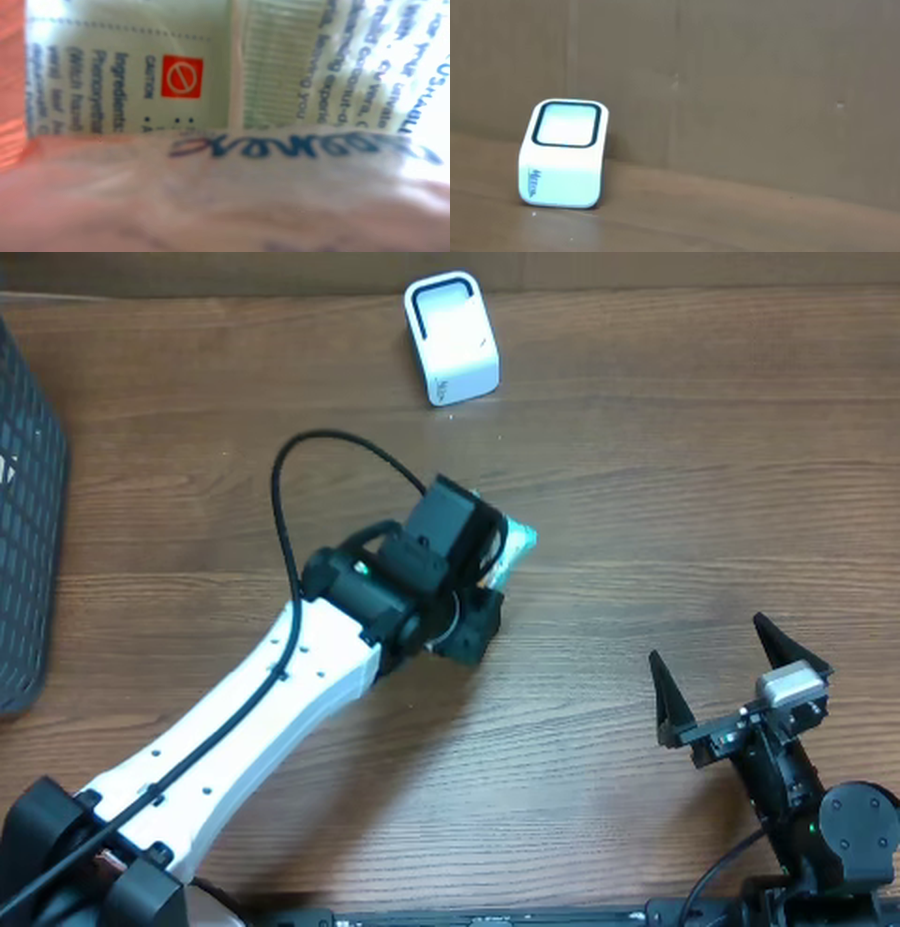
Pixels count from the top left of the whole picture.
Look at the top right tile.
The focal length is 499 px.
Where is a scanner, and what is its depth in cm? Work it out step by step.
Pixel: (563, 154)
Opposite edges: (519, 150), (604, 157)
Apparent size = √((604 − 519)² + (157 − 150)²) = 85 px
Real size ≈ 9.1 cm
Distance from the camera = focal length × real size / apparent size = 499 × 9.1 / 85 = 53.4 cm
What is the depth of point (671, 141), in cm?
64.7
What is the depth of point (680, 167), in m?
0.655
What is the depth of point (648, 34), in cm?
60.4
